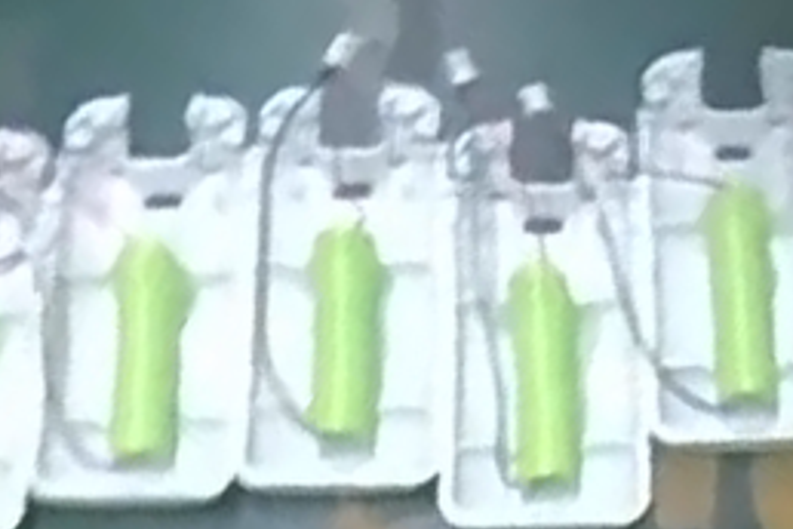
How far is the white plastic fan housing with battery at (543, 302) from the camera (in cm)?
42.9
